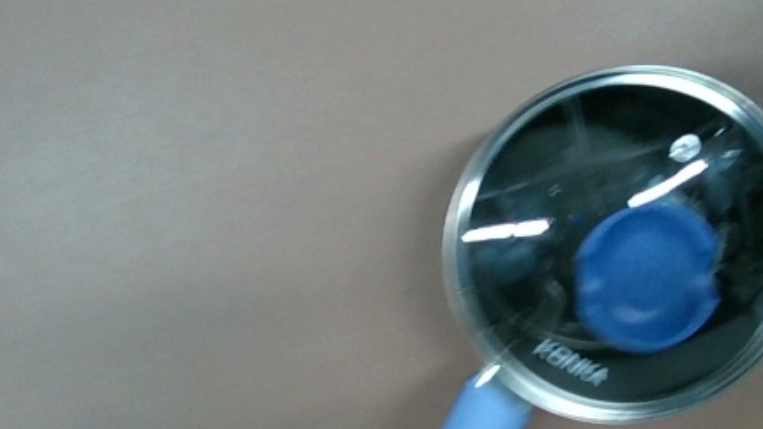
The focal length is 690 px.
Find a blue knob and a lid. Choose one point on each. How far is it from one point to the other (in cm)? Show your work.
Blue knob: pixel (645, 262), depth ≈ 28.3 cm
Lid: pixel (629, 232), depth ≈ 28.0 cm
Difference across the image ≈ 1.4 cm
Depth difference = 28.3 − 28.0 = 0.3 cm
Distance = √(difference across the image² + depth difference²) = √(1.4² + 0.3²) = 1.4 cm
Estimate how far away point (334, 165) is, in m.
0.402
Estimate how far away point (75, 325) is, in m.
0.428
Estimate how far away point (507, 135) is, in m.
0.313
